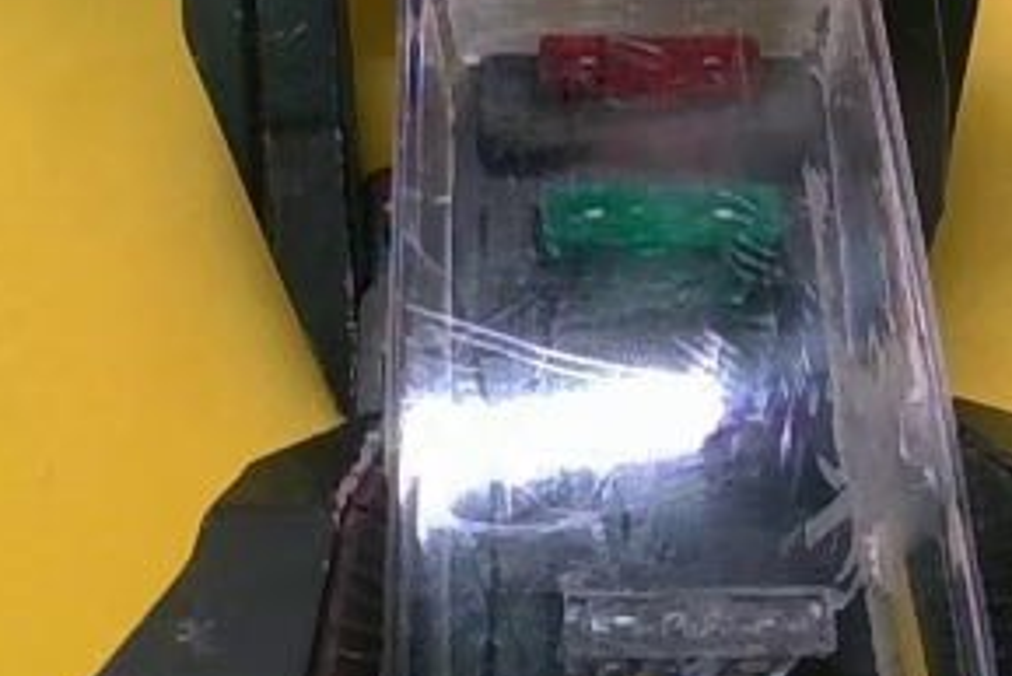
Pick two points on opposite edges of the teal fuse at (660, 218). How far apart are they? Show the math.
Actual size ≈ 1.8 cm
Edges: (541, 218), (782, 218)
Apparent size = 782 − 541 = 241 px
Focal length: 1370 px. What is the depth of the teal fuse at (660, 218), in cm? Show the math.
Distance = focal length × actual size / apparent size = 1370 × 1.8 / 241 = 10.2 cm
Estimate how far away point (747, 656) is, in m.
0.09
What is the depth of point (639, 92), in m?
0.11
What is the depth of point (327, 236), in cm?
12.3
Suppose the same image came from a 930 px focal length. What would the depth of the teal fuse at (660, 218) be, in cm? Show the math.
Distance = focal length × actual size / apparent size = 930 × 1.8 / 241 = 6.9 cm
